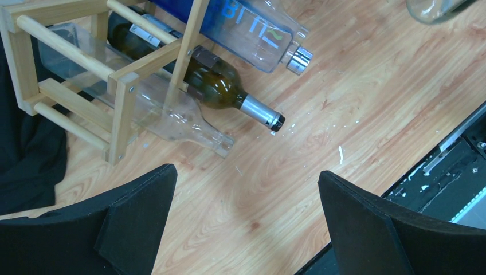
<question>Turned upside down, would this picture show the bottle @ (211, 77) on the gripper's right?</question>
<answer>yes</answer>
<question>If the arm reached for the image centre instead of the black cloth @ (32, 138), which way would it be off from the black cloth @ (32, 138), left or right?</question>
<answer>right</answer>
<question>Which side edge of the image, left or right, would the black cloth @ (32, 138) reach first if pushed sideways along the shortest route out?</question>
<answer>left</answer>
